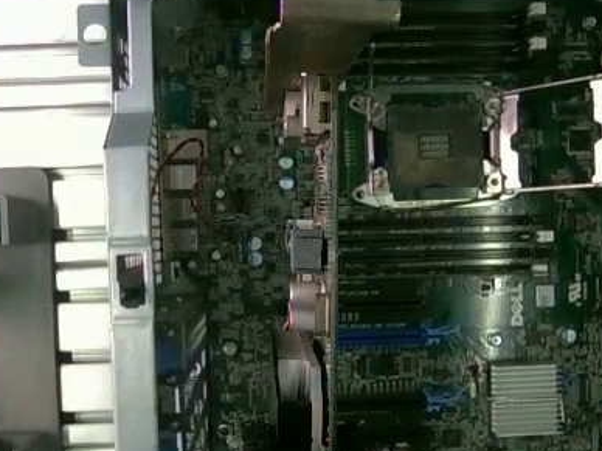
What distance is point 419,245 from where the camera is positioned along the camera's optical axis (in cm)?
38.0

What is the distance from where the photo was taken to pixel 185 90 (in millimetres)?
372

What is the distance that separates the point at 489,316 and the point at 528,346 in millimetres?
31

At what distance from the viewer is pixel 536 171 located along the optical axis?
1.271 ft

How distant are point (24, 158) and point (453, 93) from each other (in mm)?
275

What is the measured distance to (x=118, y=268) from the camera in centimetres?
22.4

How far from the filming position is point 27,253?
0.38 metres

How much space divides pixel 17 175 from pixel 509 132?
12.08 inches

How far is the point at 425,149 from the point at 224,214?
0.426ft

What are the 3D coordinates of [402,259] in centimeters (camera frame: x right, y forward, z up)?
(6.2, 37.9, -2.1)

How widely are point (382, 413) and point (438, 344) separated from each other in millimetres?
55

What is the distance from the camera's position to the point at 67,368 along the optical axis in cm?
38.7

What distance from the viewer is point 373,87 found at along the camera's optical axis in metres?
0.38

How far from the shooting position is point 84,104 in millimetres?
391

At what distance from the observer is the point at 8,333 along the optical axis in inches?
14.99

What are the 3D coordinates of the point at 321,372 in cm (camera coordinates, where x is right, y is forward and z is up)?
(0.5, 14.0, -3.4)

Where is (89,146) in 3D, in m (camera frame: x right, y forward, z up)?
(-0.137, 0.391, 0.051)

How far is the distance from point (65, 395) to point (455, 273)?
0.26m
